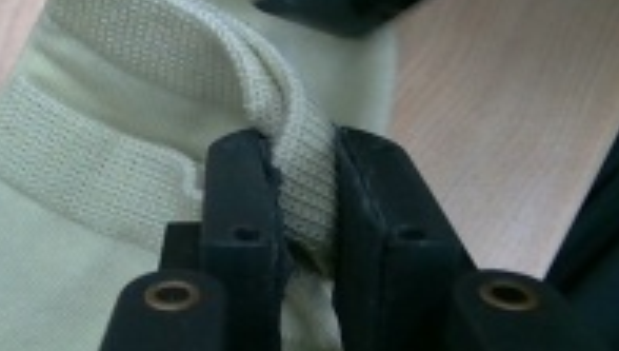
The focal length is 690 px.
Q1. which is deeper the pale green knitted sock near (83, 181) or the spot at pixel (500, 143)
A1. spot at pixel (500, 143)

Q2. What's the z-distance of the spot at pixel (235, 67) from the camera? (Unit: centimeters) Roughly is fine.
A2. 10

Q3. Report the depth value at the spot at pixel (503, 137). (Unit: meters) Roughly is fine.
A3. 0.18

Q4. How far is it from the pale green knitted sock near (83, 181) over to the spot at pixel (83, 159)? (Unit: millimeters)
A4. 4

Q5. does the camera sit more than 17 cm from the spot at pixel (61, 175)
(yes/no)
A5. no

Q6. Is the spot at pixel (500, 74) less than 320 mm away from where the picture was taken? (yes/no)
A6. yes

